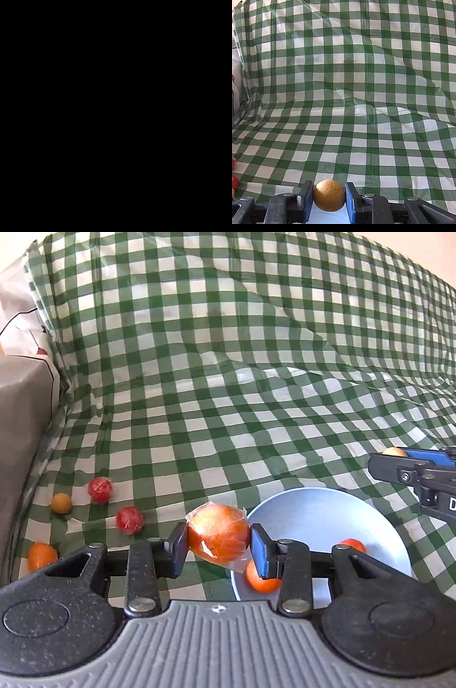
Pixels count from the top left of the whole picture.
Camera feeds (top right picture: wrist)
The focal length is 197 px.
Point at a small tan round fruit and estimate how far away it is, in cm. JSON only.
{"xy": [329, 195], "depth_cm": 12.1}
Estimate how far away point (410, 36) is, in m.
0.492
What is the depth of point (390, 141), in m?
0.450
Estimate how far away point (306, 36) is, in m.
0.553
